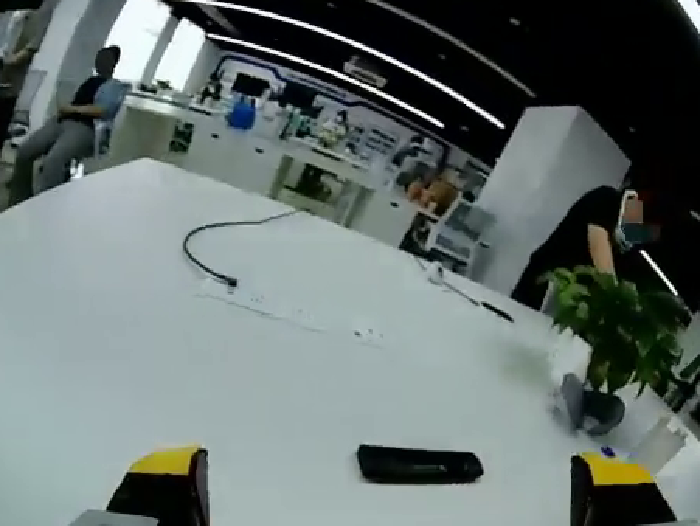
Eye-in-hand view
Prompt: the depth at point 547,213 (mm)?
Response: 2490 millimetres

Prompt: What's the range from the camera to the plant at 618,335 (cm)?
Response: 47.5 centimetres

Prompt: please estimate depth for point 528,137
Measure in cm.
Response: 283.1 centimetres

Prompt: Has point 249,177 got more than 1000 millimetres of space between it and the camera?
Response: Yes

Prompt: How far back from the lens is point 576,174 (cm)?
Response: 236.6 centimetres

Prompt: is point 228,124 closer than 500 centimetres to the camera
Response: Yes

